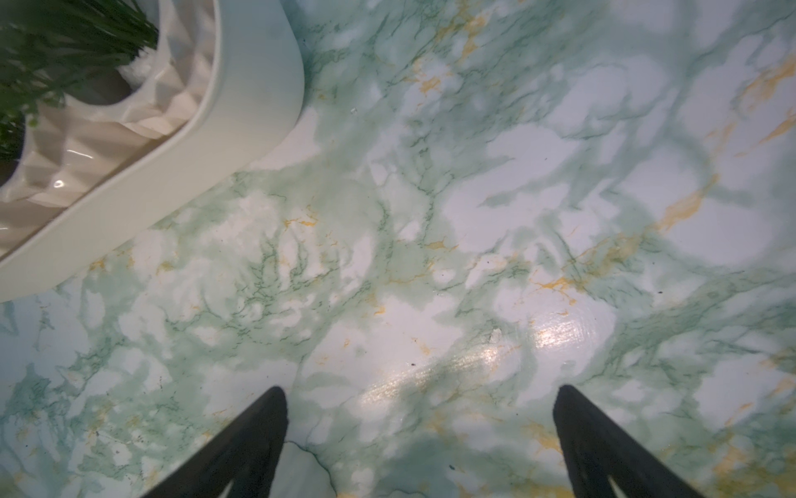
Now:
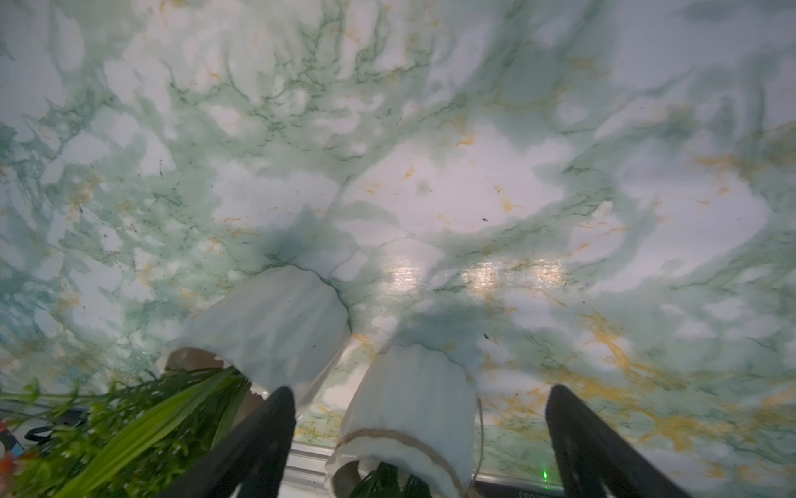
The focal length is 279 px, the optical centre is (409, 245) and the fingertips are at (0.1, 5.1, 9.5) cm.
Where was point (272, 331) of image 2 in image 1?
out of view
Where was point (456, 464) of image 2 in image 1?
out of view
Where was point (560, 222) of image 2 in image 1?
[469, 353]
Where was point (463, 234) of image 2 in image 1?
[401, 380]
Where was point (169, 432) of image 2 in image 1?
out of view
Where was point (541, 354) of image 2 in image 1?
[505, 473]
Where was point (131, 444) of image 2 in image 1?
out of view
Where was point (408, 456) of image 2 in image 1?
out of view
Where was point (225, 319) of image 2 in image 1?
out of view
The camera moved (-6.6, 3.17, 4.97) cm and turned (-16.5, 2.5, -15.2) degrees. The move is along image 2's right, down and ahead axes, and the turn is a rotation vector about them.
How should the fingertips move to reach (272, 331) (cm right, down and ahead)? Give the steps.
Match in image 1: out of view, so can't triangulate
Depth ≈ 16.8 cm
Right of the camera ≈ -8.3 cm
Down from the camera ≈ 4.9 cm
Offset = (right, down, depth) - fingertips = (-8.3, 4.9, 16.8) - (0.1, 5.1, 9.5) = (-8.4, -0.2, 7.3) cm
Between the fingers? no
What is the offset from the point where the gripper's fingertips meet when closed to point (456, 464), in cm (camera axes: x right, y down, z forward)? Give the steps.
Match in image 1: out of view, so can't triangulate
Depth ≈ 16.1 cm
Right of the camera ≈ 2.7 cm
Down from the camera ≈ 11.8 cm
Offset = (right, down, depth) - fingertips = (2.7, 11.8, 16.1) - (0.1, 5.1, 9.5) = (2.6, 6.7, 6.6) cm
Between the fingers? no
